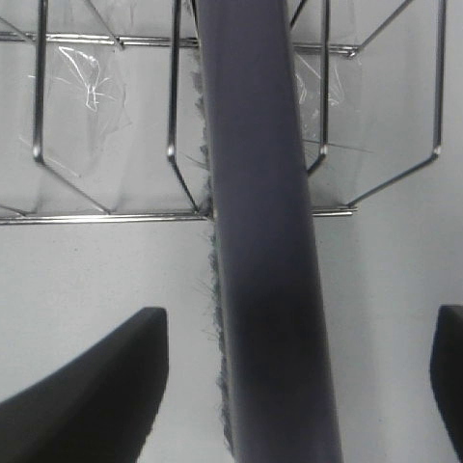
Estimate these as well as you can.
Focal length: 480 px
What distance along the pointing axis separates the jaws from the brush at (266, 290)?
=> 2.0 centimetres
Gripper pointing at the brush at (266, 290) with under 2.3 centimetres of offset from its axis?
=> Yep
